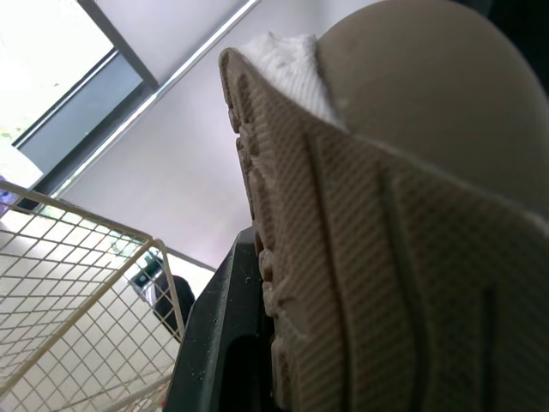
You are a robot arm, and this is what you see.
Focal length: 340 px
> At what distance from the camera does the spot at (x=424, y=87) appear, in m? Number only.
0.062
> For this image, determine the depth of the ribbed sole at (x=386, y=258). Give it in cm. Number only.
5.6
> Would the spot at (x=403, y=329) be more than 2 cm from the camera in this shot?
yes
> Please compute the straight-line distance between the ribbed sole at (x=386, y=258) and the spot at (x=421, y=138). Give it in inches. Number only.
0.9
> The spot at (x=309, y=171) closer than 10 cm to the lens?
yes
